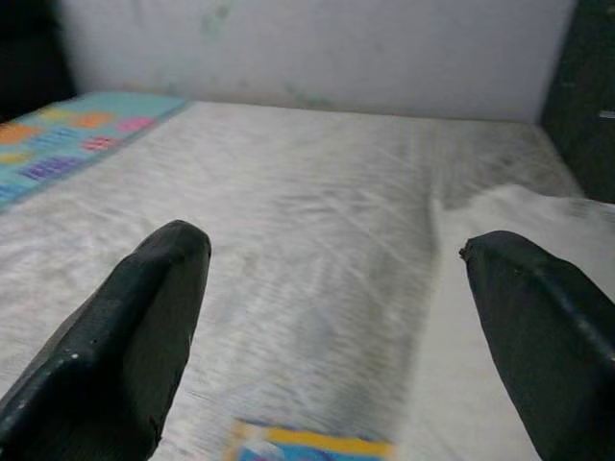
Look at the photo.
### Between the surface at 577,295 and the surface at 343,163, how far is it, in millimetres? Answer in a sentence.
The Euclidean distance from the surface at 343,163 to the surface at 577,295 measures 995mm.

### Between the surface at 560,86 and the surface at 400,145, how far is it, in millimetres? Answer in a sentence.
The Euclidean distance from the surface at 400,145 to the surface at 560,86 measures 458mm.

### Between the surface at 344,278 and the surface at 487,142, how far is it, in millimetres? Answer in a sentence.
The Euclidean distance from the surface at 487,142 to the surface at 344,278 measures 731mm.

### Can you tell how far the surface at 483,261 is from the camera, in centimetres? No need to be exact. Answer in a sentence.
The z-distance from the camera to the surface at 483,261 is 9cm.

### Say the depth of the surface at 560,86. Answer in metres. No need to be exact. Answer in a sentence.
The camera is separated from the surface at 560,86 by 1.08m.

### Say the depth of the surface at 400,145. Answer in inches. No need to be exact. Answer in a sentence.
Seen from the camera, the surface at 400,145 lies at a depth of 45in.

